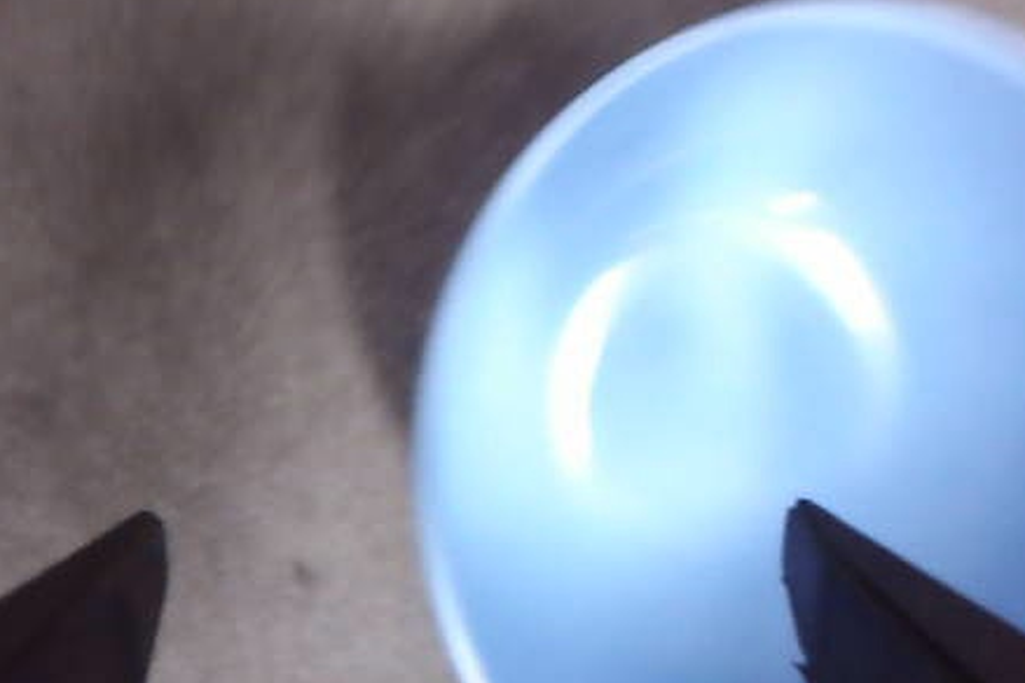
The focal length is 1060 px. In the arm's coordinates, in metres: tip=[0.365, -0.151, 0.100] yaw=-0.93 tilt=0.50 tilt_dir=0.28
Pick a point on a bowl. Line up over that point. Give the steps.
Bowl: at (836, 424)
Spot straight below the gripper: (434, 501)
Offset right in the picture ≈ 0.084 m
Offset up in the picture ≈ 0.009 m
Picture right, in the arm's axes = (cos(yaw), sin(yaw)) = (cos(-0.93), sin(-0.93)) = (0.598, -0.802)
Picture up, in the arm's axes = (-sin(yaw), cos(yaw)) = (0.802, 0.598)
Move = offset right × picture right + offset up × picture up = 0.084 × (0.598, -0.802) + 0.009 × (0.802, 0.598) = (0.057, -0.062) m
New position = tip + move = (0.365, -0.151) + (0.057, -0.062) = (0.422, -0.213) m
Length of the move = √(0.057² + (-0.062)²) = 0.084 m
Already lined up (within 0.02 m)? 0.084 ≥ 0.02, so no
